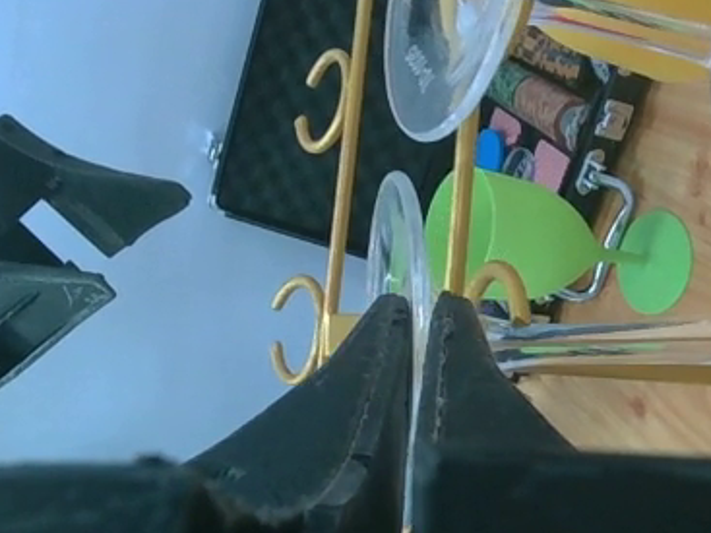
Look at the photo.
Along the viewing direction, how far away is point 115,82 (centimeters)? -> roughly 80.7 centimeters
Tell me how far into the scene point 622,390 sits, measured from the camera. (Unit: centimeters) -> roughly 59.8 centimeters
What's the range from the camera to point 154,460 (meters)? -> roughly 0.981 meters
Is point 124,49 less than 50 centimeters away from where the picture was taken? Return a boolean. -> false
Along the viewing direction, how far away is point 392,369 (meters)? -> roughly 0.106 meters
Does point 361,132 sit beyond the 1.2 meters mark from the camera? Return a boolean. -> false
